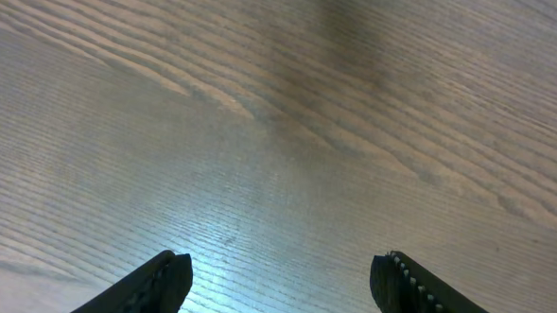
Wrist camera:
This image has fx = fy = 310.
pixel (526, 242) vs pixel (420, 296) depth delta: 210 millimetres.
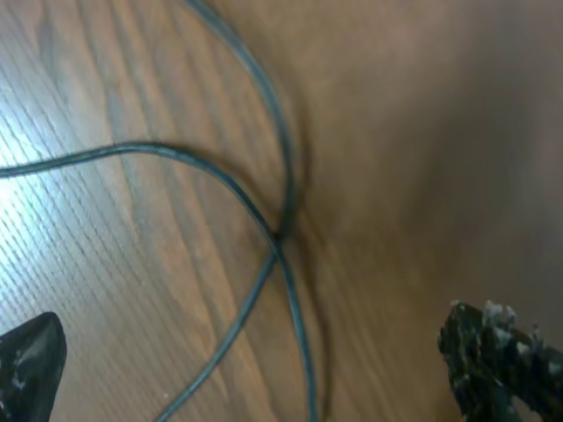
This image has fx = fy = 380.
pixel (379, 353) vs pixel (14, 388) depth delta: 146 millimetres.
